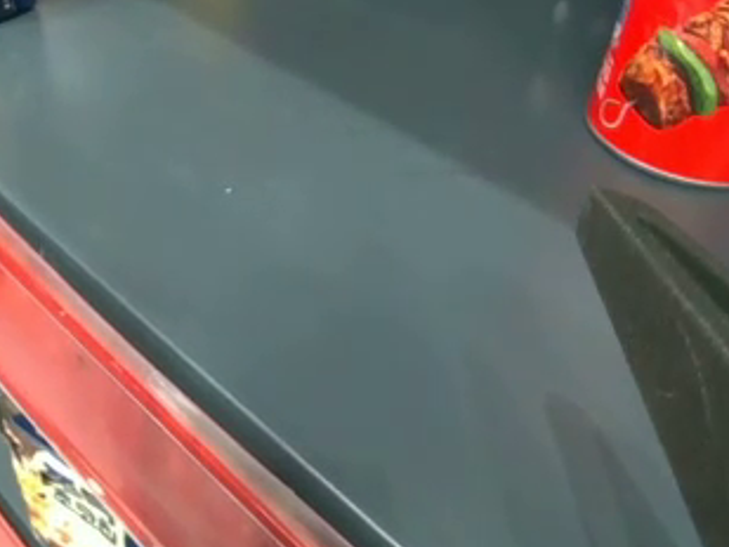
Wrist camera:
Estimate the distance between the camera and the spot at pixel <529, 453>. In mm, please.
approximately 185 mm

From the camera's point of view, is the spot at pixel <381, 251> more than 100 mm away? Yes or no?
yes

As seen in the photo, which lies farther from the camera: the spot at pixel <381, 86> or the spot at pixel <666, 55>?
the spot at pixel <381, 86>

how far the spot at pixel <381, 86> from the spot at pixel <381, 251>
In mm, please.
approximately 90 mm

